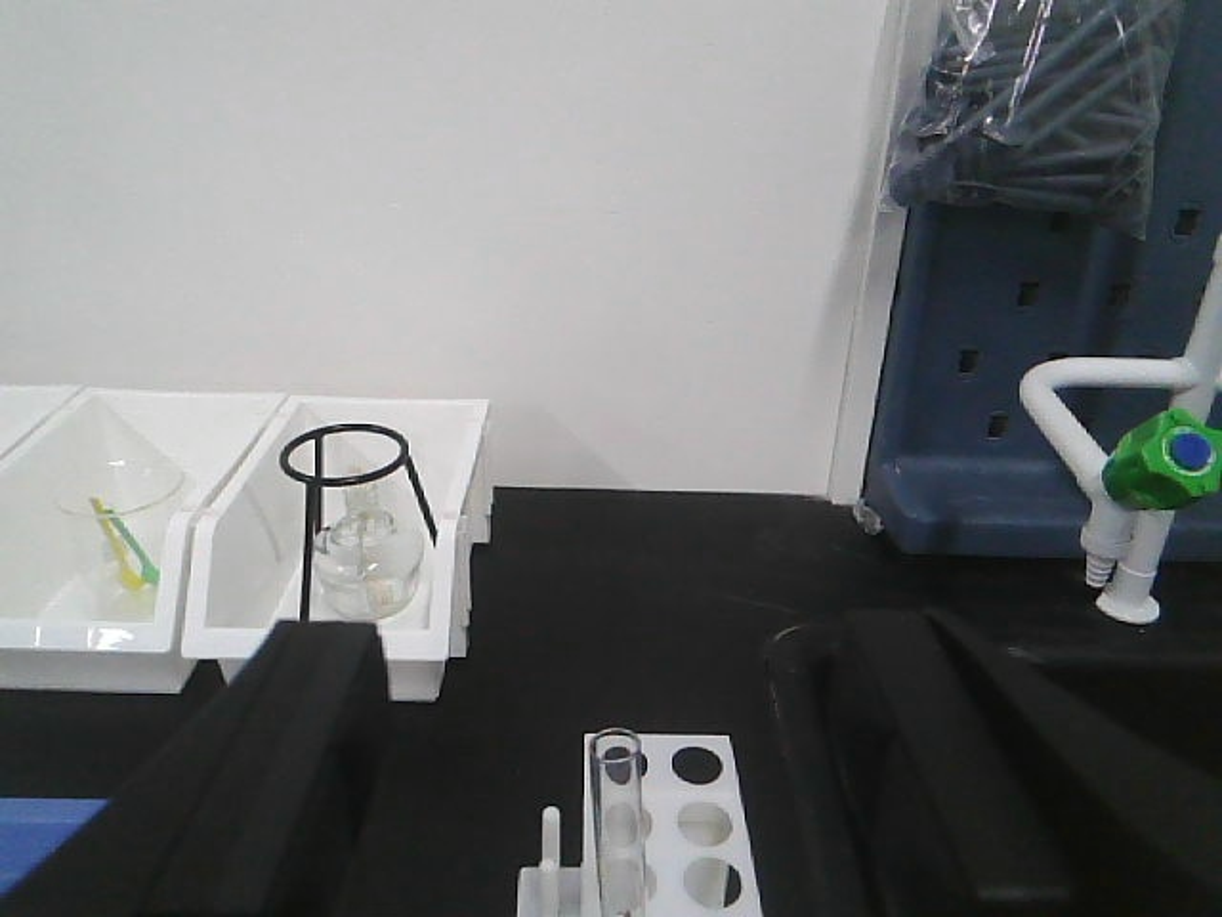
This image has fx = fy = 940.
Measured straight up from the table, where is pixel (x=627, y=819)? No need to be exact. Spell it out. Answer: Ten centimetres.
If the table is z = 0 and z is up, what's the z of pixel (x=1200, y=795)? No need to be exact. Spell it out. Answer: Thirty-seven centimetres.
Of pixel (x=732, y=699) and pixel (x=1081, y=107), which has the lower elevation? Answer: Pixel (x=732, y=699).
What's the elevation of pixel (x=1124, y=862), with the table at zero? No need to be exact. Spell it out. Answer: Thirty-seven centimetres.
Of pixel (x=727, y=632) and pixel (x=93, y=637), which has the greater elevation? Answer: Pixel (x=93, y=637).
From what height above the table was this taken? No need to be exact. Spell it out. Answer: Forty-two centimetres.
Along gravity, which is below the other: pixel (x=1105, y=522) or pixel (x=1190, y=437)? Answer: Pixel (x=1105, y=522).
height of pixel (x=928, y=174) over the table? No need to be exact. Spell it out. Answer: Twenty-nine centimetres.
